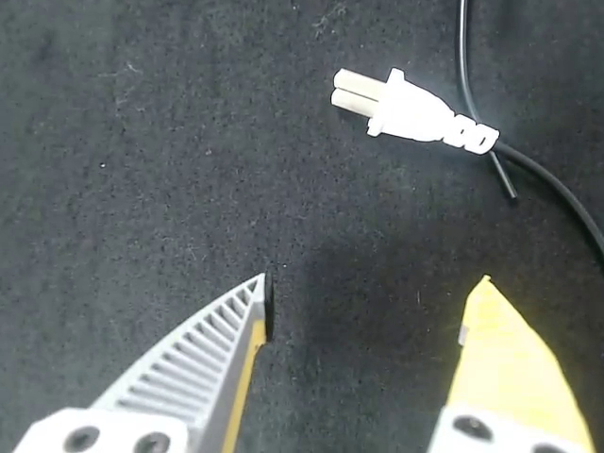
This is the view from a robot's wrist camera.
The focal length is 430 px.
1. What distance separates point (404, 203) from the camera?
14.8cm.
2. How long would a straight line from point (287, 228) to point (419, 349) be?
6.0cm.
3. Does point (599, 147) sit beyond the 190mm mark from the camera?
No.
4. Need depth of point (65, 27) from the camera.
16.2cm.
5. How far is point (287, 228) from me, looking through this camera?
15.1cm.
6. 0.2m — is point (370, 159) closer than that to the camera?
Yes.
